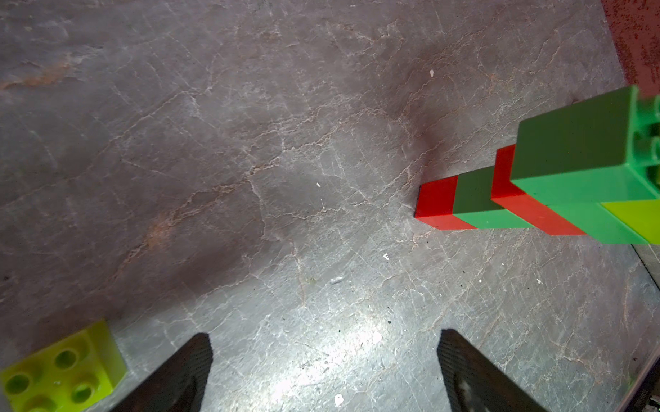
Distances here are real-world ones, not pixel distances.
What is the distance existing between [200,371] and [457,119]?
28.5 cm

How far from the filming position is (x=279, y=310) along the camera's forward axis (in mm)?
166

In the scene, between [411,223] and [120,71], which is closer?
[120,71]

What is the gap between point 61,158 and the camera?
0.428 feet

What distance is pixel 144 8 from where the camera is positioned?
15.5 cm

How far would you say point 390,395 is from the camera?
191mm

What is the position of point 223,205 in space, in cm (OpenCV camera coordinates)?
(-7.1, 0.0, 16.0)

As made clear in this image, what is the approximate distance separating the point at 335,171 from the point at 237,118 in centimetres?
8.1

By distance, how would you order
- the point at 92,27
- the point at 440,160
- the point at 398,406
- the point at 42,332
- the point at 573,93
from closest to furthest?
1. the point at 42,332
2. the point at 92,27
3. the point at 398,406
4. the point at 440,160
5. the point at 573,93

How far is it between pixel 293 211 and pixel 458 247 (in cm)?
16.6

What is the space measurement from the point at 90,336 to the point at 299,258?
0.11 meters

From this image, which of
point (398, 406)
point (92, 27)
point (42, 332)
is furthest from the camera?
point (398, 406)

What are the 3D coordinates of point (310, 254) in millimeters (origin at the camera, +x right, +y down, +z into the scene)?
(-14, 34, 179)

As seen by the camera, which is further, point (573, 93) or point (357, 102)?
point (573, 93)

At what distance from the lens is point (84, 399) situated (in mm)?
107

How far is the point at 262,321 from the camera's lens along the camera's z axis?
0.16 meters

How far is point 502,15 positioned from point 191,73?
0.37 m

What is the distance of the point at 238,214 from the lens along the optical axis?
163 mm

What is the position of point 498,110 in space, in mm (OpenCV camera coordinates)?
(196, -104, 286)

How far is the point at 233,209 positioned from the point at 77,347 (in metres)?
0.10

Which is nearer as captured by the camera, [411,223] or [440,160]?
[411,223]

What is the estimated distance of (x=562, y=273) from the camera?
0.977 ft

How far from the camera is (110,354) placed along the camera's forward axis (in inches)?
4.82
